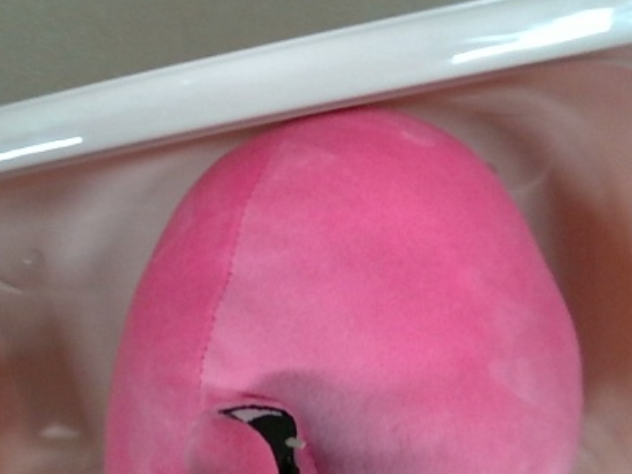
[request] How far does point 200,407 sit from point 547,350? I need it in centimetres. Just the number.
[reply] 9.2
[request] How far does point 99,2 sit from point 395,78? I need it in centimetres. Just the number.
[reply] 17.5
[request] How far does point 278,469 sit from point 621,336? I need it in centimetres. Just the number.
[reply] 19.7
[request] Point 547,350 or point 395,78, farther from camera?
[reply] point 547,350
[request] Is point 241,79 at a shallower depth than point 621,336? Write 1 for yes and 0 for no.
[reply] 1
